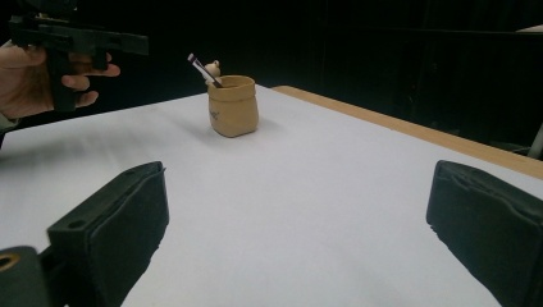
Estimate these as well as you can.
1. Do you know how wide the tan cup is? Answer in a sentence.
My estimate is 7.4 cm.
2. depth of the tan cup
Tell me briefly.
Maybe 39.8 cm.
